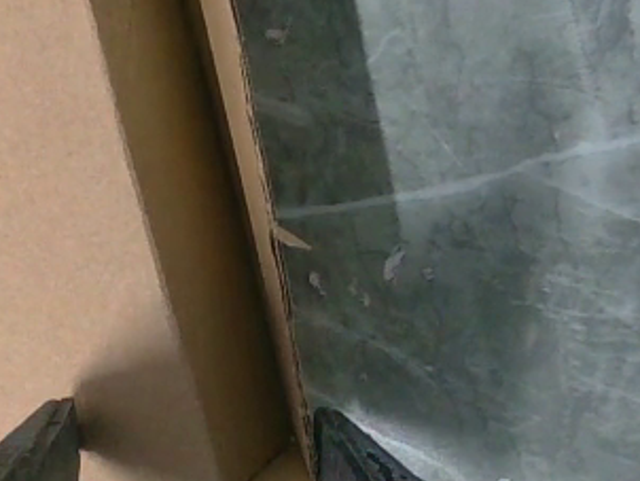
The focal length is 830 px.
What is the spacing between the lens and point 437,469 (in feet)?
0.510

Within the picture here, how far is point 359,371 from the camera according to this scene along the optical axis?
158 mm

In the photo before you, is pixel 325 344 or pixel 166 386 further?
pixel 325 344

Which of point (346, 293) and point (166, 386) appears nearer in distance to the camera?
point (166, 386)

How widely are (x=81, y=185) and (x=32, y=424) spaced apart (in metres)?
0.040

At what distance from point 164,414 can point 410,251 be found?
5.2 centimetres

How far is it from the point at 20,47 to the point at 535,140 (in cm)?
8.4

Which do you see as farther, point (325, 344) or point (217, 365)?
point (325, 344)

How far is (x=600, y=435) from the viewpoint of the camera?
0.472 ft

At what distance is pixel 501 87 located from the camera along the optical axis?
14.0 cm

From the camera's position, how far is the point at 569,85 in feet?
0.449

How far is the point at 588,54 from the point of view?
0.135 meters

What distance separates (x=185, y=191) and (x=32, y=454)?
52mm

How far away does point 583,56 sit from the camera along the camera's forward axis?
0.135m

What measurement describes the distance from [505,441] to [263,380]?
0.044m

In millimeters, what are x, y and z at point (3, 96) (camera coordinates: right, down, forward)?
(-53, -24, 136)

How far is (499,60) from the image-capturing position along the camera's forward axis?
140mm

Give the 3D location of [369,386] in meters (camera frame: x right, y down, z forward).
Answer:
(0.009, 0.028, 0.158)

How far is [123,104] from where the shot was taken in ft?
0.427

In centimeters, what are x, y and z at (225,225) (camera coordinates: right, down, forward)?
(-1.7, -0.2, 14.7)

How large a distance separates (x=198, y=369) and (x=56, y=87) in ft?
0.168
